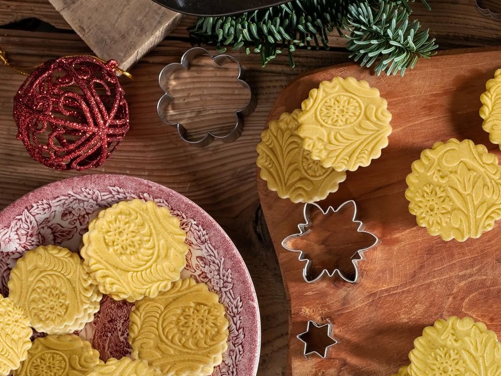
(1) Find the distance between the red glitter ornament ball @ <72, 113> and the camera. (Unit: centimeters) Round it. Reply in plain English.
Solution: The camera is separated from the red glitter ornament ball @ <72, 113> by 64 cm.
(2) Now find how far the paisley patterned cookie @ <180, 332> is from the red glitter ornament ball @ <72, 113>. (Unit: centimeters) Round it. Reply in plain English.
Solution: The 3D distance between the red glitter ornament ball @ <72, 113> and the paisley patterned cookie @ <180, 332> comes to 15 cm.
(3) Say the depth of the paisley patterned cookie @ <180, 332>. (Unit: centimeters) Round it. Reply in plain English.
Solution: The camera is separated from the paisley patterned cookie @ <180, 332> by 66 cm.
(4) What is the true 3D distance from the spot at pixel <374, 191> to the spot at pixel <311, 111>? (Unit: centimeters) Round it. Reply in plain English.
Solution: Between the spot at pixel <374, 191> and the spot at pixel <311, 111>, the distance is 7 cm.
